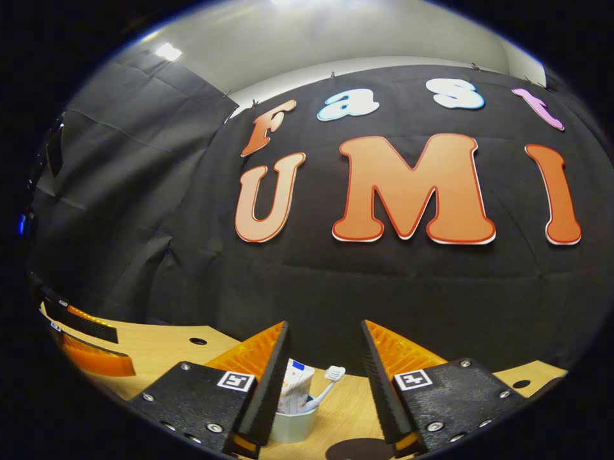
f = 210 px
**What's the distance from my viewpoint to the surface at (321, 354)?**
It's about 15 inches away.

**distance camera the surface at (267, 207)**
Somewhere near 24 inches.

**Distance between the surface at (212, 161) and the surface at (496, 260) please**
They're about 43 inches apart.

